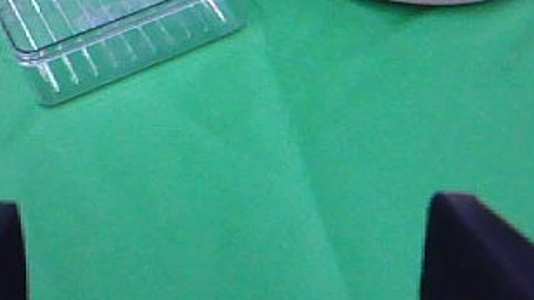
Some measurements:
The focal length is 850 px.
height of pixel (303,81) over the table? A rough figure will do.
It's 0 mm up.
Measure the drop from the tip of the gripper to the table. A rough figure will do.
I'd estimate 247 mm.
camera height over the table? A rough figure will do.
It's 359 mm up.
